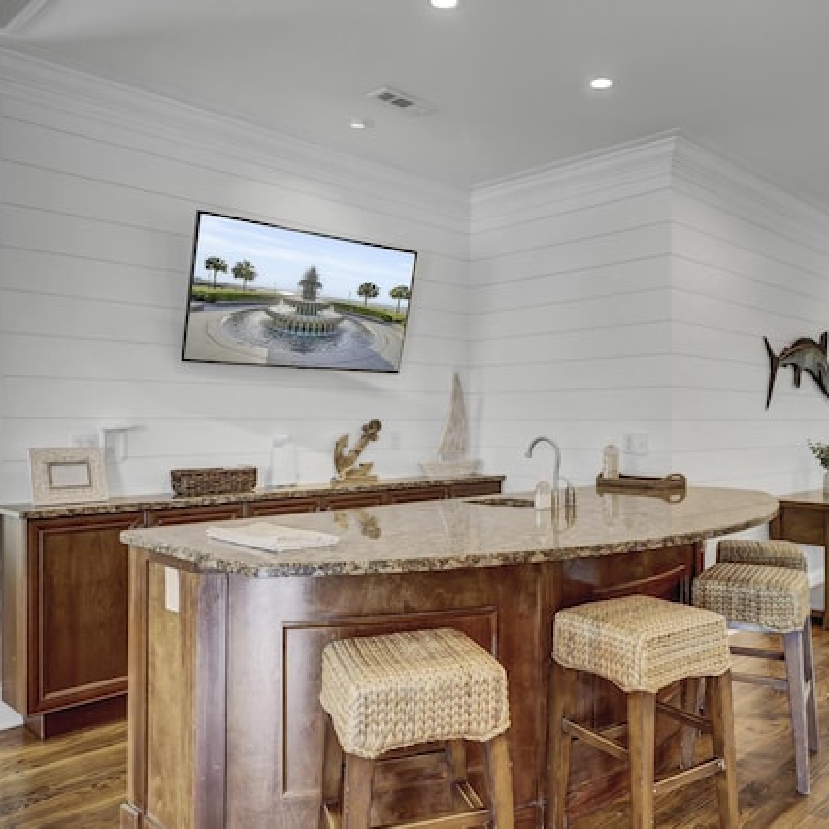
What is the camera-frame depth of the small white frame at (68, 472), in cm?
334.2
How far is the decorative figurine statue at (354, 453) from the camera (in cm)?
448.4
